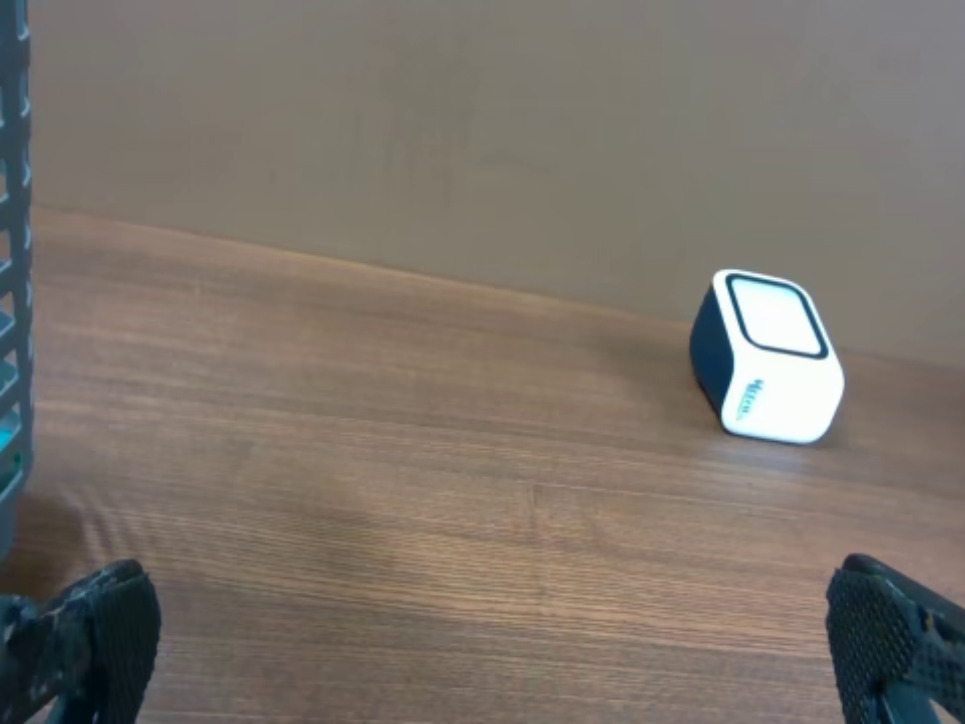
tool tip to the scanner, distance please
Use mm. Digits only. 427
